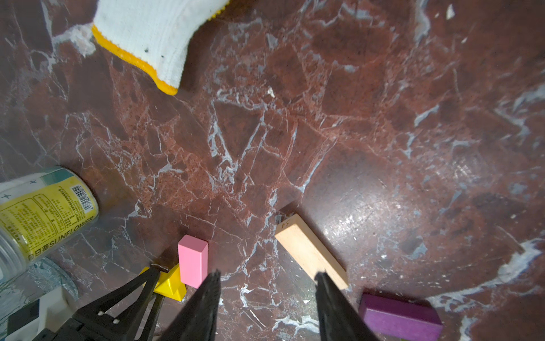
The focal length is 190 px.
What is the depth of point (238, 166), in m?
0.17
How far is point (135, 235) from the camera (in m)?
0.25
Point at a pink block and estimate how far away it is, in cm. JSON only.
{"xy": [193, 260], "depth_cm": 21.1}
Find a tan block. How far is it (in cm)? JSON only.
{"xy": [309, 250], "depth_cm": 16.5}
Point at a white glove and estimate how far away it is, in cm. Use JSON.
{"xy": [153, 38], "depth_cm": 13.2}
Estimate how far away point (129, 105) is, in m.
0.17
